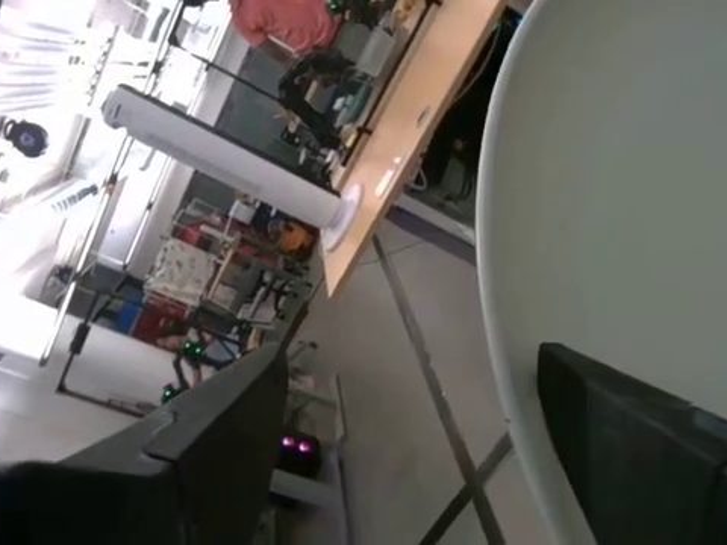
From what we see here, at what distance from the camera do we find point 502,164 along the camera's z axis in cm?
12.2

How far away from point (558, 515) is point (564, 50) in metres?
0.115

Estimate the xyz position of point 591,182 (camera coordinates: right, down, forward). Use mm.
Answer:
(64, -25, 137)

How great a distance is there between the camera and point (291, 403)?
372.6 centimetres

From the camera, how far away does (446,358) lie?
2.408m

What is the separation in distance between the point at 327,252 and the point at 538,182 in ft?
5.951

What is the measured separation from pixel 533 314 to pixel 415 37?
234.8cm

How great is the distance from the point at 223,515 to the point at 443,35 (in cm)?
195.7

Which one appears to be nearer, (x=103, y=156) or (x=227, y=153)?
(x=227, y=153)

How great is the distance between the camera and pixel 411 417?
2.468 m

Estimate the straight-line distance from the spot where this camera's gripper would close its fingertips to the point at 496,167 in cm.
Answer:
5.2

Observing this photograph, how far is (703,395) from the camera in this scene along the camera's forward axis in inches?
5.08

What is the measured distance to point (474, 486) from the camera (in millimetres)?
1829

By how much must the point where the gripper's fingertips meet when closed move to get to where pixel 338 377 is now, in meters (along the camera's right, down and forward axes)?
(-0.196, 0.758, 3.517)

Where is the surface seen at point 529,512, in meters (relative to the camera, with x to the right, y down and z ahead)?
(0.531, 0.769, 1.548)

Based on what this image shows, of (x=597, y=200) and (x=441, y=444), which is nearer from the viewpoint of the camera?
(x=597, y=200)

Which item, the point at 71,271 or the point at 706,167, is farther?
the point at 71,271

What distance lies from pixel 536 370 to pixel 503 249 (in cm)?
3.0

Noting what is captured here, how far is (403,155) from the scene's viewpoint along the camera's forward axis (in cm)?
159.8

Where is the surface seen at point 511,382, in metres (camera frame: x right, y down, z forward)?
(0.031, 0.023, 0.104)

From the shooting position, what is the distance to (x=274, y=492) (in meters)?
2.609

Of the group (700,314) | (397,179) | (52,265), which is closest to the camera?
(700,314)

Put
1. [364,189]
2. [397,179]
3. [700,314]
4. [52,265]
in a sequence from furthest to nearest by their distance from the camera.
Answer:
1. [52,265]
2. [364,189]
3. [397,179]
4. [700,314]

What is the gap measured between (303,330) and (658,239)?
4980 millimetres

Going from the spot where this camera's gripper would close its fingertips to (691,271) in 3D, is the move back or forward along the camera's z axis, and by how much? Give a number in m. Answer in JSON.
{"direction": "forward", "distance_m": 0.030}

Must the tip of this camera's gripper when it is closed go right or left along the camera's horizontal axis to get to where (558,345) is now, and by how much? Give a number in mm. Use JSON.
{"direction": "right", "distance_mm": 29}

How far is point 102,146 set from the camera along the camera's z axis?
480.6 cm
